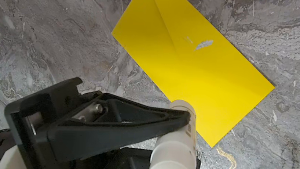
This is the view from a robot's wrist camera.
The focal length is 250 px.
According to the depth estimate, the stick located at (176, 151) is 0.128 m from the camera.
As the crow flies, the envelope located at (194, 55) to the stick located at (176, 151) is 0.221 m.
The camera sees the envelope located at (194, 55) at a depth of 0.330 m.
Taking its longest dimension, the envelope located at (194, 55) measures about 0.219 m.
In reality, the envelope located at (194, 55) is 0.109 m wide.
